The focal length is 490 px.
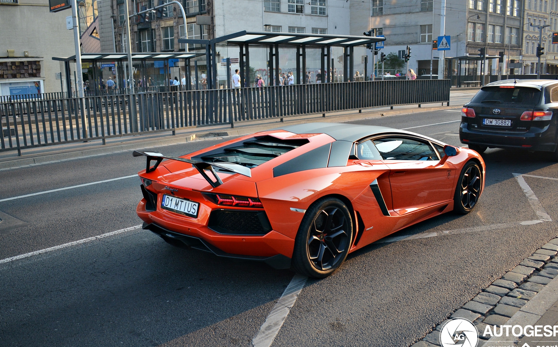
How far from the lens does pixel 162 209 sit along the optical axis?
435 centimetres

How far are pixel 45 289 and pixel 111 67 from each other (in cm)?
4769

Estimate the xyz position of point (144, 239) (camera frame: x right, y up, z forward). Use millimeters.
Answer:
(-1512, -735, 5469)

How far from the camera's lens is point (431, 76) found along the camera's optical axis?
173 feet

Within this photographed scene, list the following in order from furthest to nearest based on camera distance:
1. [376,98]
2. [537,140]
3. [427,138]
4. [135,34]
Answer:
[135,34] → [376,98] → [537,140] → [427,138]

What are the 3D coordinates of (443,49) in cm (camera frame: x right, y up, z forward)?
(996, 751, 2944)

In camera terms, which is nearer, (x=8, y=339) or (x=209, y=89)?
(x=8, y=339)

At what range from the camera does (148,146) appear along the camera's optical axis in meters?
13.1

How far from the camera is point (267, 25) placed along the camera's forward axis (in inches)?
2138

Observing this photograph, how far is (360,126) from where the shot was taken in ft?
17.6

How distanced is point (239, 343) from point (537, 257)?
3178 millimetres

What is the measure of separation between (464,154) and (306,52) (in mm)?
53931

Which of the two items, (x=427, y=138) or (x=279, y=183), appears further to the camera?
(x=427, y=138)

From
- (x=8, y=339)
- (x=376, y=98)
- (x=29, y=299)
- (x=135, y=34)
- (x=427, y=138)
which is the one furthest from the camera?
(x=135, y=34)

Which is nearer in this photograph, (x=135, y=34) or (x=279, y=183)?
(x=279, y=183)

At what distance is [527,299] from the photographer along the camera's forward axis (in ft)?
12.7

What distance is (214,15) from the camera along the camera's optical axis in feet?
160

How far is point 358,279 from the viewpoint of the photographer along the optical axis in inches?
171

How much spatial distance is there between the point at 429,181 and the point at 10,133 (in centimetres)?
1012

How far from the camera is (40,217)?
6.43 meters

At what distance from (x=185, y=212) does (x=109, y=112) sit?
9884 mm

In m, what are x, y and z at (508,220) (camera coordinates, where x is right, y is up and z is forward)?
(2.81, -0.58, 5.96)

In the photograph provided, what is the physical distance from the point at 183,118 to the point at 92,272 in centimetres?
1058
